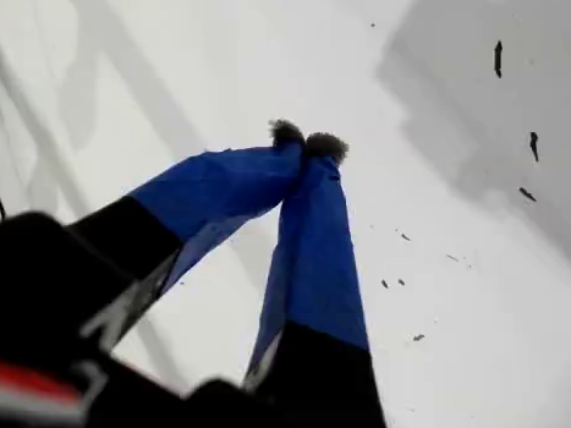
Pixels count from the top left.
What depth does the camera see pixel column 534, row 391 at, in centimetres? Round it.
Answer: 20 cm.
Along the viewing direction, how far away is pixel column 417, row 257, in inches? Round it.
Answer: 9 in.
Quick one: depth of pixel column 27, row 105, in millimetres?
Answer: 467 mm.
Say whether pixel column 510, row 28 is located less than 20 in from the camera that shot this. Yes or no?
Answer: Yes.
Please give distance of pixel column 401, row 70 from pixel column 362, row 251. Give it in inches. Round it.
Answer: 3 in.
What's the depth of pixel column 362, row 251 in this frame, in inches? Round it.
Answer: 9 in.
